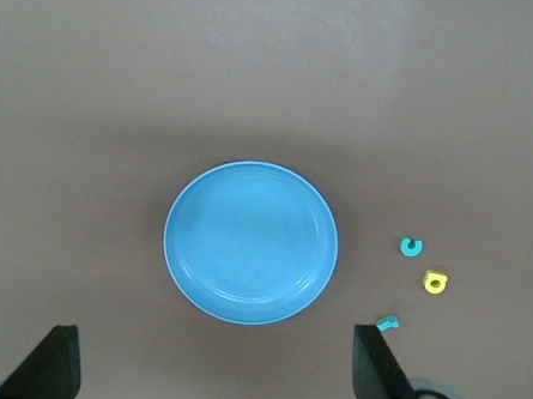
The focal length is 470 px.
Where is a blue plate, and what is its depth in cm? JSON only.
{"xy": [249, 237], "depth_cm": 54.7}
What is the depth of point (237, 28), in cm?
50.3
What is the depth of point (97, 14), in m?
0.506
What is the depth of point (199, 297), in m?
0.551
